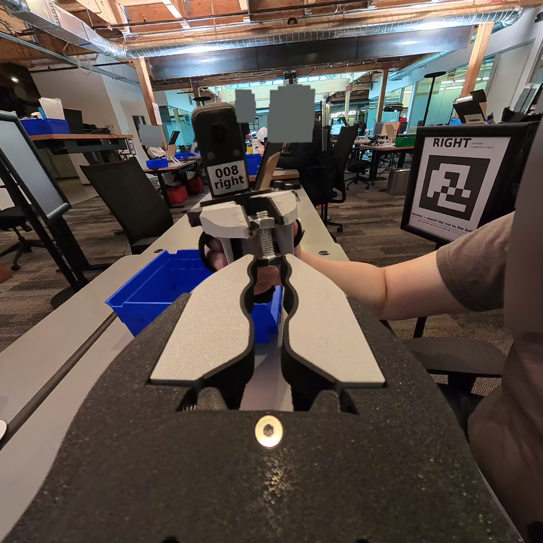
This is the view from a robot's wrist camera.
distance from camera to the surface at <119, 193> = 124.6 cm
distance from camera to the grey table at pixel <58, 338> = 46.8 cm
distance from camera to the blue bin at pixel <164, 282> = 54.9 cm
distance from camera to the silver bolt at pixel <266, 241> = 12.3 cm
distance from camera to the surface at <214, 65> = 499.2 cm
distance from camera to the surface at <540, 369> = 26.4 cm
